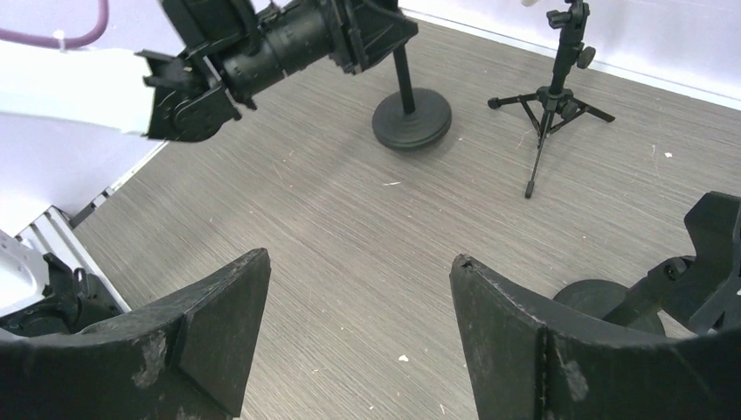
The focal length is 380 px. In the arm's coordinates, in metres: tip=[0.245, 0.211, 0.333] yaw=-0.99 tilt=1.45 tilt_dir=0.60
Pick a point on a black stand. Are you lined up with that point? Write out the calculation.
Black stand: pixel (412, 115)
Where the gripper would land, going straight down: (426, 385)
Error right in the picture ≈ 0.019 m (measured in the arm's xy plane; from this camera angle, the point appears left of the landing spot)
Error up in the picture ≈ 0.331 m
Picture right, in the arm's axes = (cos(yaw), sin(yaw)) = (cos(-0.99), sin(-0.99)) = (0.549, -0.836)
Picture up, in the arm's axes = (-sin(yaw), cos(yaw)) = (0.836, 0.549)
Move = error right × picture right + error up × picture up = 0.019 × (0.549, -0.836) + 0.331 × (0.836, 0.549) = (0.287, 0.166) m
New position = tip + move = (0.245, 0.211) + (0.287, 0.166) = (0.532, 0.377) m
Distance to move = √(0.287² + 0.166²) = 0.332 m
Lined up (within 0.02 m)? 0.332 ≥ 0.02, so no
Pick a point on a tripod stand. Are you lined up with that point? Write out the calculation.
Tripod stand: pixel (554, 96)
Where the gripper would land, going straight down: (426, 385)
Error right in the picture ≈ 0.189 m
Error up in the picture ≈ 0.293 m
Picture right, in the arm's axes = (cos(yaw), sin(yaw)) = (cos(-0.99), sin(-0.99)) = (0.549, -0.836)
Picture up, in the arm's axes = (-sin(yaw), cos(yaw)) = (0.836, 0.549)
Move = error right × picture right + error up × picture up = 0.189 × (0.549, -0.836) + 0.293 × (0.836, 0.549) = (0.349, 0.003) m
New position = tip + move = (0.245, 0.211) + (0.349, 0.003) = (0.594, 0.214) m
Distance to move = √(0.349² + 0.003²) = 0.349 m
Lined up (within 0.02 m)? 0.349 ≥ 0.02, so no
